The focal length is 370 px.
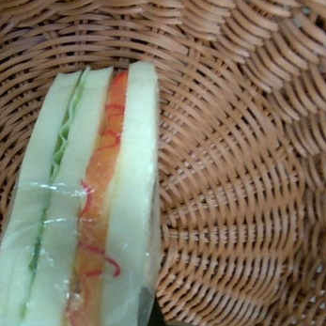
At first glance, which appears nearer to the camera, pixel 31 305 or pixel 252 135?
pixel 31 305

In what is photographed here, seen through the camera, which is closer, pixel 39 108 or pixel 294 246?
pixel 39 108

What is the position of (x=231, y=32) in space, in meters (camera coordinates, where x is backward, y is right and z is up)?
(-0.161, 0.028, 0.055)

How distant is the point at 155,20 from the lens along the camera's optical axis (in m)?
0.169

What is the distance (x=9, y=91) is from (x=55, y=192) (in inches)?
3.16

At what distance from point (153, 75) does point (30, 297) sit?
3.99 inches

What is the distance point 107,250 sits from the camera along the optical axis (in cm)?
11.4

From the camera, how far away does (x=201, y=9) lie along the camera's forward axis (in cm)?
15.5

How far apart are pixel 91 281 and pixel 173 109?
98 mm

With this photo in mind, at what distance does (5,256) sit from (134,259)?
42mm

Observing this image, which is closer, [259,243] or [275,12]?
[275,12]

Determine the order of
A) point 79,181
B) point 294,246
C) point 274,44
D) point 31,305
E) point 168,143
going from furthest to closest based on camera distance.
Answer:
1. point 294,246
2. point 168,143
3. point 274,44
4. point 79,181
5. point 31,305

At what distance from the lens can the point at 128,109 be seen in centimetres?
14.6

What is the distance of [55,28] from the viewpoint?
16.7 centimetres

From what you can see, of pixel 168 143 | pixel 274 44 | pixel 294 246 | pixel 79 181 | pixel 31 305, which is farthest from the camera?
pixel 294 246

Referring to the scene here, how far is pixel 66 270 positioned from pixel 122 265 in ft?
0.057

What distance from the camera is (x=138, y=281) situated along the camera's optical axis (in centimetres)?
11.4

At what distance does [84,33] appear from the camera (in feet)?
0.555

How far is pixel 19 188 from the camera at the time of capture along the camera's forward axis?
0.125 meters

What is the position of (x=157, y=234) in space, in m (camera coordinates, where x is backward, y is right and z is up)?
(-0.149, -0.003, -0.029)

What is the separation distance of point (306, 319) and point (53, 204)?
15.0cm

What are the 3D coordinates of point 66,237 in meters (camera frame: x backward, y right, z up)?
(-0.114, -0.031, -0.024)

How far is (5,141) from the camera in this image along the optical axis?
18.0 centimetres
